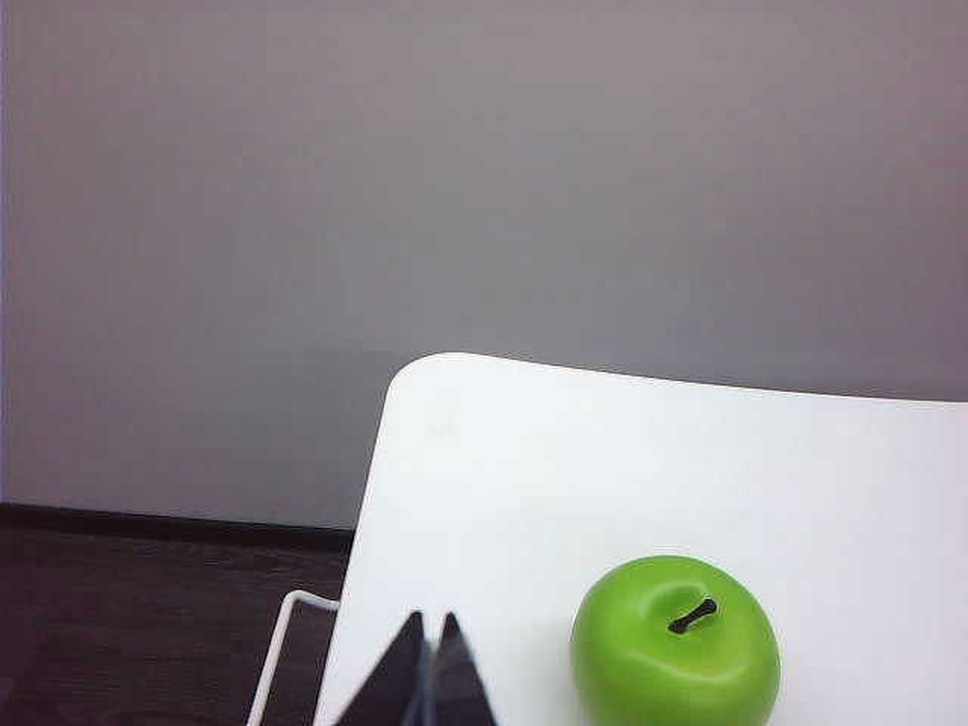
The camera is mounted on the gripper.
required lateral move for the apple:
right
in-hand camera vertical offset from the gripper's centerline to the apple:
down by 130 mm
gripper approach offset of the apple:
105 mm
